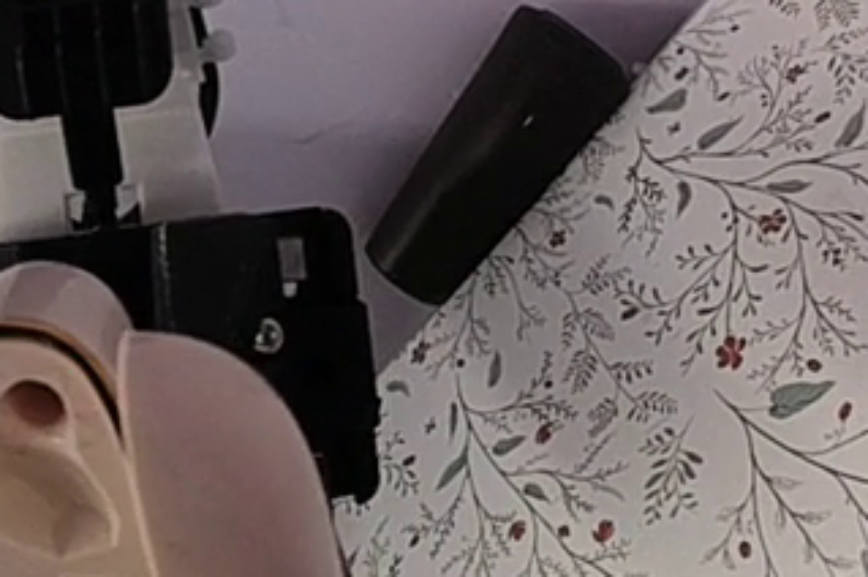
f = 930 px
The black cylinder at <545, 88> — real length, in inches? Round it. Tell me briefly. Measured end to end, the black cylinder at <545, 88> is approximately 8 in.
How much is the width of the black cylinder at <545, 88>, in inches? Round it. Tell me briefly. A gripper closing on the black cylinder at <545, 88> needs an opening of about 3 in.
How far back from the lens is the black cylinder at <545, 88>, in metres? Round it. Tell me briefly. The black cylinder at <545, 88> is at a depth of 0.59 m.
